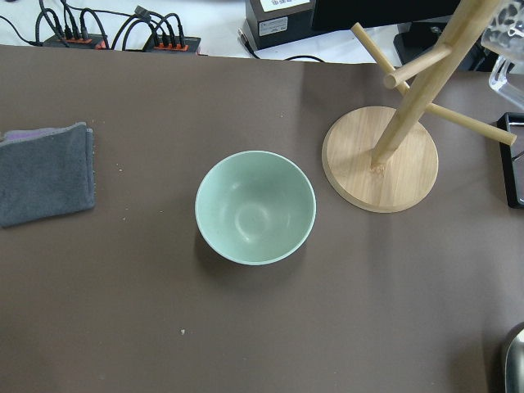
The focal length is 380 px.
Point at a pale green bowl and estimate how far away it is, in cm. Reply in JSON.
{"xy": [255, 206], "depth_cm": 46.5}
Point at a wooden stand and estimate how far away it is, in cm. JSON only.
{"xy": [379, 153], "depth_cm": 46.5}
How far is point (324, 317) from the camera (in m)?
0.43
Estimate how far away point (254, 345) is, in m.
0.42
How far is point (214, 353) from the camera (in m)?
0.42
